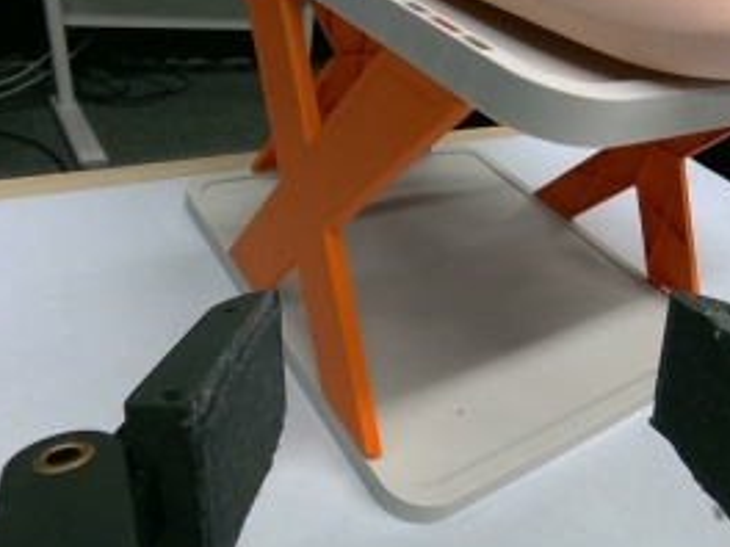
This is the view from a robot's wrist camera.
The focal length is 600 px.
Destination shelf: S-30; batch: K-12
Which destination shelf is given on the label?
The destination shelf is S-30.
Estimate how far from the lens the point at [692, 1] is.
The point at [692, 1] lies at roughly 129 millimetres from the camera.
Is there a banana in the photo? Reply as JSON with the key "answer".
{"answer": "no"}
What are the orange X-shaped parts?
Supports of a rack
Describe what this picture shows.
Two dark gripper fingers face a two-level grey rack with orange X-shaped supports, standing on a white surface with cables on the floor behind.
